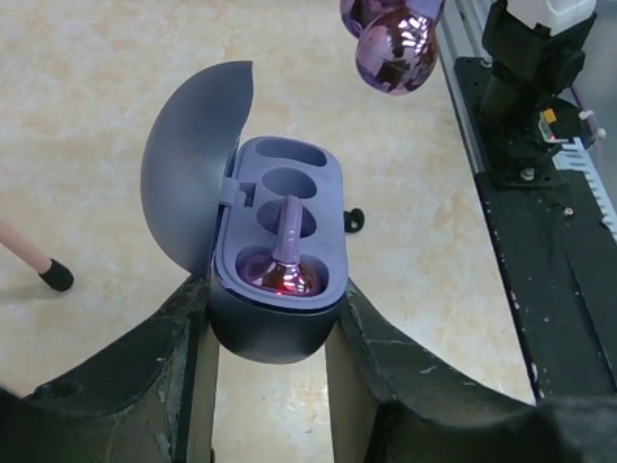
Input: What's nearer the camera in this picture, the spot at (511, 326) or the spot at (421, 188)?
Output: The spot at (511, 326).
Input: Nearer to camera: the spot at (350, 193), or the spot at (318, 21)?
Output: The spot at (350, 193).
Input: If I'm looking through this camera, how far away is the spot at (385, 342) (centimetres)? No need to be exact.
Output: Around 10 centimetres.
Input: is the spot at (15, 373) more distant from the lens than the spot at (0, 149)
Answer yes or no.
Output: No.
